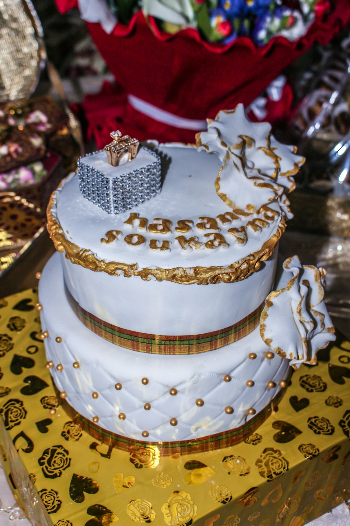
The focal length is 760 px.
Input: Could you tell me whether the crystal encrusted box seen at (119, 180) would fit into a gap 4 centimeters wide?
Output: no
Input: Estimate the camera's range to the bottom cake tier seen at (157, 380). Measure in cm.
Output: Maybe 78.0 centimeters.
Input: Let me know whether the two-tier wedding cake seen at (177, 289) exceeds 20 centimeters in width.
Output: yes
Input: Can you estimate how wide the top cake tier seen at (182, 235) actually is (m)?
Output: Probably around 0.201 meters.
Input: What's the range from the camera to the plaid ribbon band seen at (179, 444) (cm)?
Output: That's 83.1 centimeters.
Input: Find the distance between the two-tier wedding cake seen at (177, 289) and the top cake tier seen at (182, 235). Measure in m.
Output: My estimate is 0.057 meters.
